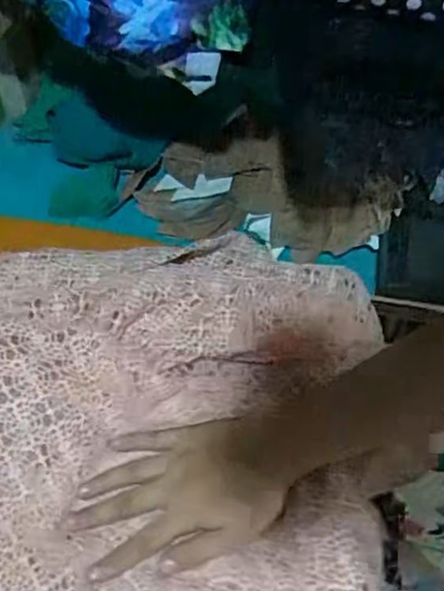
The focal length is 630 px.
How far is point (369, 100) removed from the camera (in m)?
0.60

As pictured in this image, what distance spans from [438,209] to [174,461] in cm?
45.6

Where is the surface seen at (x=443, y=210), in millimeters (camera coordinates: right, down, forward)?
(253, -99, 738)

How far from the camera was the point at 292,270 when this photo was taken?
0.54 metres

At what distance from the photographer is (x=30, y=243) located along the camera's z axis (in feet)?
2.04

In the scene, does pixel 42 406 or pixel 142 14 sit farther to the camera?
pixel 142 14

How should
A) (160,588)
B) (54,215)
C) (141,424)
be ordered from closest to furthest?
(160,588) < (141,424) < (54,215)

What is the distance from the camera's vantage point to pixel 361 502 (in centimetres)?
45.3

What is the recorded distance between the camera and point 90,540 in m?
0.44

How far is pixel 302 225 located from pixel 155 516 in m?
0.41

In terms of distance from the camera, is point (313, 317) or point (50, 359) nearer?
point (50, 359)

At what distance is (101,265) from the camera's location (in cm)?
52.4

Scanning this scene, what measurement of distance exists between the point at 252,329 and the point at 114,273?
0.12m

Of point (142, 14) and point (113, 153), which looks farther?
point (113, 153)

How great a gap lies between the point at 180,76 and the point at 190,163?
21.8cm

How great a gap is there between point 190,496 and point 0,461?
12.9 centimetres

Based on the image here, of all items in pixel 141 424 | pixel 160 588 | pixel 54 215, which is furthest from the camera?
pixel 54 215

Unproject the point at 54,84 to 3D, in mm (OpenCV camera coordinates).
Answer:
(-218, -275, 799)

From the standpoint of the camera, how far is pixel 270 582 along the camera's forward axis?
0.42 metres

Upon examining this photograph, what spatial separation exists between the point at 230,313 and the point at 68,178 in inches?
15.16

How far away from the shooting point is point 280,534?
43.2 cm

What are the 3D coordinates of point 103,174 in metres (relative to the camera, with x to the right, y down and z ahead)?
(-0.146, -0.150, 0.769)

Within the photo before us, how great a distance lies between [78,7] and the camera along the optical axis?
515 millimetres
